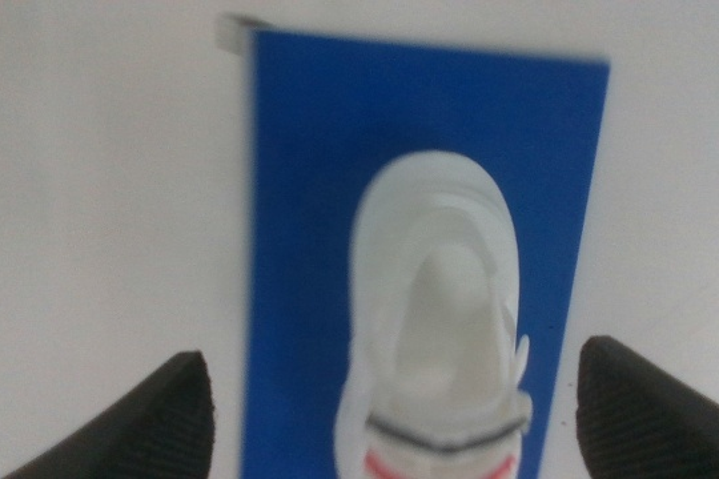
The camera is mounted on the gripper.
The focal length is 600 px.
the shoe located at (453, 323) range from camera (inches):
7.2
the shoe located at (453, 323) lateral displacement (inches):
right 0.7
